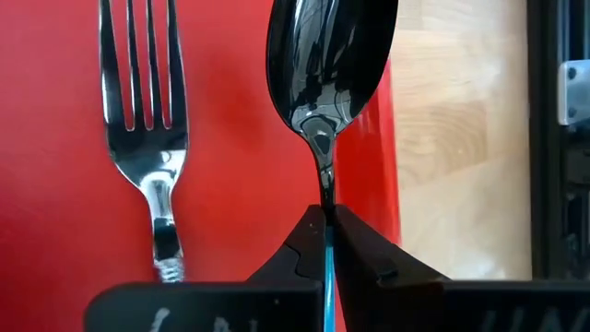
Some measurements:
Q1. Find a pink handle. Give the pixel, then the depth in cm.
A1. Not in frame.

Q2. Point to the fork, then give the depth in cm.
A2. x=148, y=138, 10.1 cm

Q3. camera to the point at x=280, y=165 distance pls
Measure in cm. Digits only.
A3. 13.6

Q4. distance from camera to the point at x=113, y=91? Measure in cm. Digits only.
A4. 9.4

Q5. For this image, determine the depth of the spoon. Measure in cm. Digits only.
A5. 9.1

